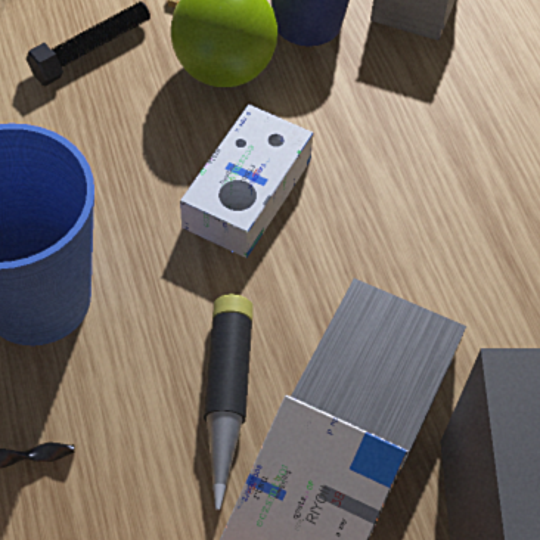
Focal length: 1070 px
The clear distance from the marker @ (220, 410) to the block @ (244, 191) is 3 cm.
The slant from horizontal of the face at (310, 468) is 25 deg.
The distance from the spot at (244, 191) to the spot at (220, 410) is 12 cm.
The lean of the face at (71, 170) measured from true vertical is 8 deg.
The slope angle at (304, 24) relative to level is 84 deg.
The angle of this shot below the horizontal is 58 deg.
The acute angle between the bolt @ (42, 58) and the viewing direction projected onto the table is 48 deg.
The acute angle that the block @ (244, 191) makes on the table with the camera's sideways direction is 62 deg.
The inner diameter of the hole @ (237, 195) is 2 cm.
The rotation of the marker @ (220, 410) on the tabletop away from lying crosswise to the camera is 87 deg.
